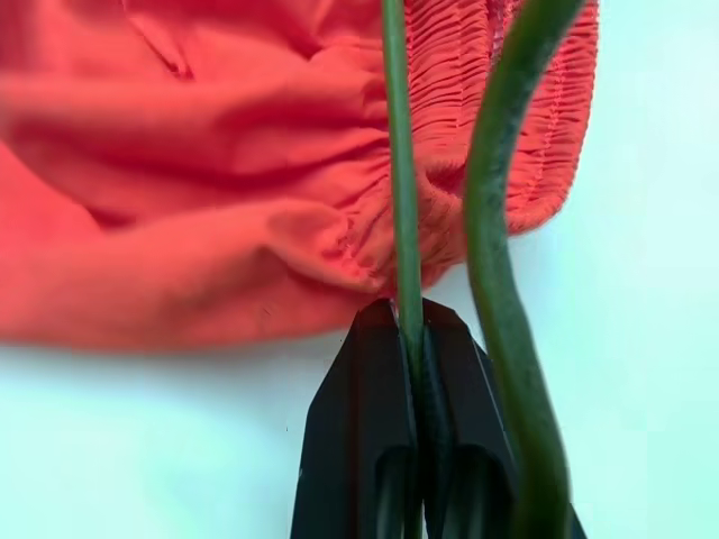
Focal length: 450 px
Operator: Depth to point column 36, row 383, please. Give it in centimeters. Format: JSON
Robot: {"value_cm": 12.5}
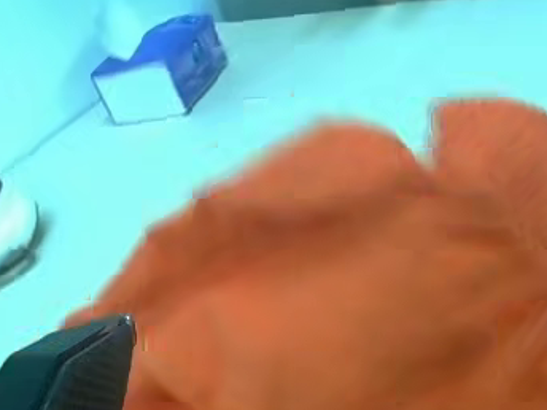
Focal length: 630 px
Operator: Depth to point column 31, row 159, please. Give it in centimeters. Format: JSON
Robot: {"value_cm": 68.4}
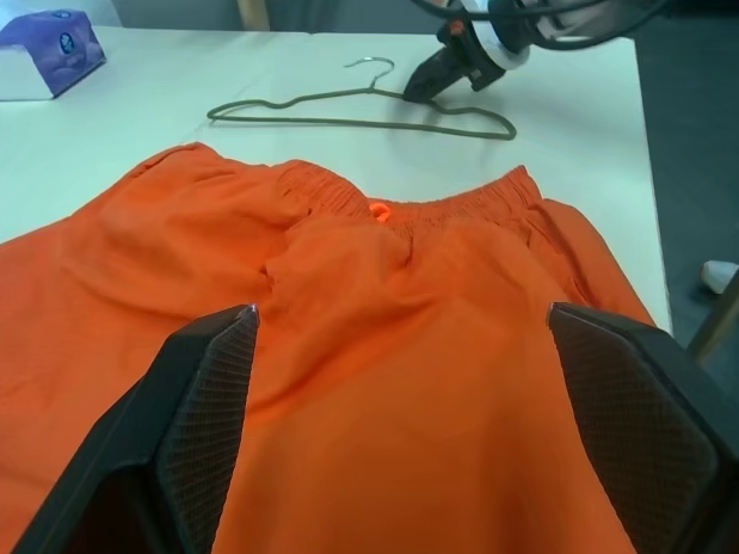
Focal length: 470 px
Operator: Depth to point column 646, row 410, please. Give it in centimeters. Format: JSON
Robot: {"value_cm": 6.9}
